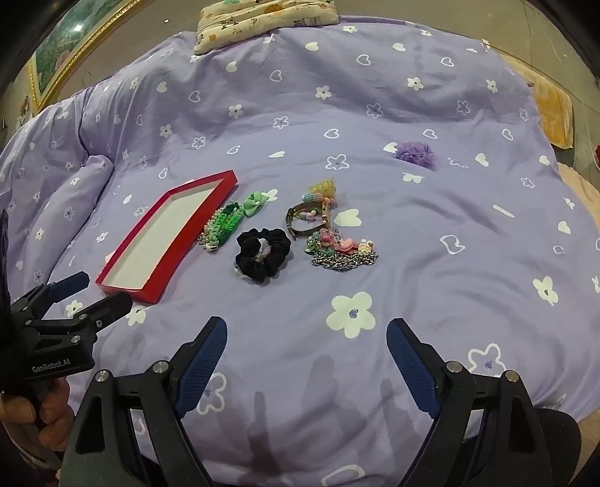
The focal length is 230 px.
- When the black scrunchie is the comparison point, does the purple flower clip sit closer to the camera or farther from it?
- farther
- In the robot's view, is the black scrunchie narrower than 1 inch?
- no
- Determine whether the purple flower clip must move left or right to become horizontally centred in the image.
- left
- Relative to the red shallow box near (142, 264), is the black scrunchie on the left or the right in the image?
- right
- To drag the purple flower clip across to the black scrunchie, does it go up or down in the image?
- down
